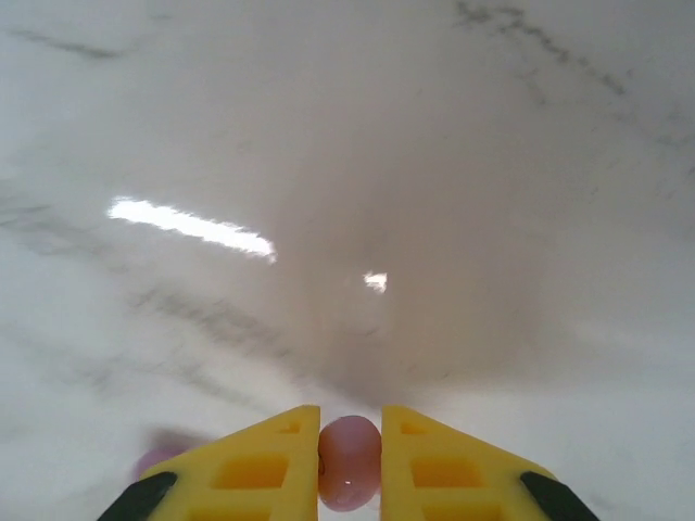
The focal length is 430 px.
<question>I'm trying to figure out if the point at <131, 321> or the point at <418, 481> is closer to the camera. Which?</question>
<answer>point at <418, 481></answer>
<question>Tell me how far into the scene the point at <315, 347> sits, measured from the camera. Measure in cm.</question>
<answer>10</answer>
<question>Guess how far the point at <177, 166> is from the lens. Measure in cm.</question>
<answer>8</answer>
